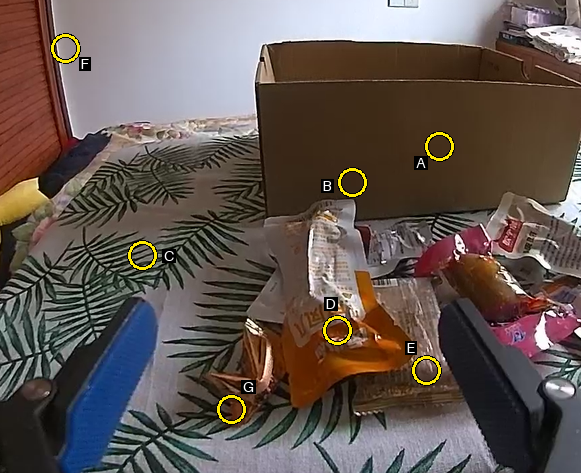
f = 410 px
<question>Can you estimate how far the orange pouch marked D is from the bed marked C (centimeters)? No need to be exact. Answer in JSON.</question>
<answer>{"value_cm": 18}</answer>
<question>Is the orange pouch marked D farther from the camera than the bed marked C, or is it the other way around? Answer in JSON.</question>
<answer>{"value": "bed"}</answer>
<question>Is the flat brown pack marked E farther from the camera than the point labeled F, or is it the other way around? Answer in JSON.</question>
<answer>{"value": "point labeled F"}</answer>
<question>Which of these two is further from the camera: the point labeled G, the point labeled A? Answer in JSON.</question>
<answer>{"value": "point labeled A"}</answer>
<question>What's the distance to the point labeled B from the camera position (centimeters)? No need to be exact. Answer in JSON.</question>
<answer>{"value_cm": 33}</answer>
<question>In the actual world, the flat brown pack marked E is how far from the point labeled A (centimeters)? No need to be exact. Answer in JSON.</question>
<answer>{"value_cm": 19}</answer>
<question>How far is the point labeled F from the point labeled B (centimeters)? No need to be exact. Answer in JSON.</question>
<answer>{"value_cm": 227}</answer>
